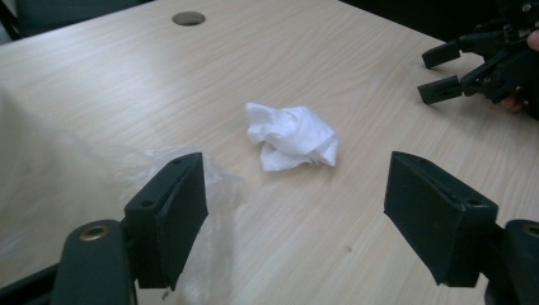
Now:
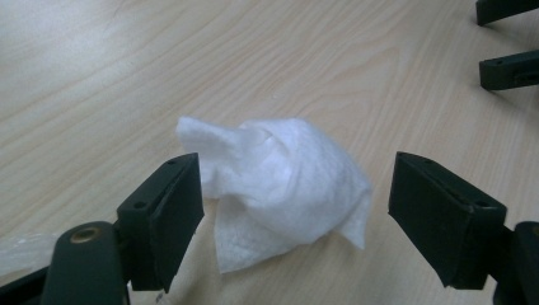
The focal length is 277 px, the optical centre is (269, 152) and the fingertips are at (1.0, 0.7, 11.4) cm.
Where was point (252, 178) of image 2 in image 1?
[279, 127]
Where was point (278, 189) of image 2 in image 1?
[292, 130]
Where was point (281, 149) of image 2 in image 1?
[293, 118]
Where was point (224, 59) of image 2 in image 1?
[264, 86]
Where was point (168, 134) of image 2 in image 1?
[236, 119]
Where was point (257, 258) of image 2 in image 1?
[282, 168]
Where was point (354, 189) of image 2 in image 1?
[327, 133]
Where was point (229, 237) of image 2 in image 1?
[268, 158]
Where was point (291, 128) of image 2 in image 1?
[299, 110]
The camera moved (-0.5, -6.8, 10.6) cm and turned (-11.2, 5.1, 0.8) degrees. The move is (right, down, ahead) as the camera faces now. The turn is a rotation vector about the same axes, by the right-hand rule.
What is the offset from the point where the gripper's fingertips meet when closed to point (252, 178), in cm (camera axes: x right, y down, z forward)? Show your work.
Match in image 1: (279, 127)
Lens distortion: small
With the camera's turn undone = (279, 127) rotated by (11.2, -5.1, -0.8) degrees = (253, 71)
Disparity in y = 71 − 178 = -107 px
Pixels from centre = 71 − 152 = -81 px
Depth = (focal length × move down − pixels from centre × move ahead) ÷ disparity = (277 × (-6.8) − (-81) × 10.6) ÷ (-107) = (-1883.6 − (-858.6)) ÷ (-107) = -1025 ÷ (-107) = 9.6 cm
Right of the camera = (x − centre x) × depth ÷ focal length = (252 − 269) × 9.6 ÷ 277 = -0.6 cm
Down from the camera = (y − centre y) × depth ÷ focal length = (178 − 152) × 9.6 ÷ 277 = 0.9 cm
From the fingertips = (right, down, depth) − fingertips = (-0.6, 0.9, 9.6) − (1.0, 0.7, 11.4) = (-1.6, 0.2, -1.8) cm
Would closing now pinch that exact spot? yes
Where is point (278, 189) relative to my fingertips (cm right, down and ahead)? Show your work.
Match in image 1: (292, 130)
Lens distortion: small
With the camera's turn undone = (292, 130) rotated by (11.2, -5.1, -0.8) degrees = (267, 74)
Disparity in y = 74 − 189 = -115 px
Pixels from centre = 74 − 152 = -78 px
Depth = (focal length × move down − pixels from centre × move ahead) ÷ disparity = (277 × (-6.8) − (-78) × 10.6) ÷ (-115) = (-1883.6 − (-826.8)) ÷ (-115) = -1056.8 ÷ (-115) = 9.2 cm
Right of the camera = (x − centre x) × depth ÷ focal length = (278 − 269) × 9.2 ÷ 277 = 0.3 cm
Down from the camera = (y − centre y) × depth ÷ focal length = (189 − 152) × 9.2 ÷ 277 = 1.2 cm
From the fingertips = (right, down, depth) − fingertips = (0.3, 1.2, 9.2) − (1.0, 0.7, 11.4) = (-0.7, 0.5, -2.2) cm
Would closing now pinch that exact spot? yes
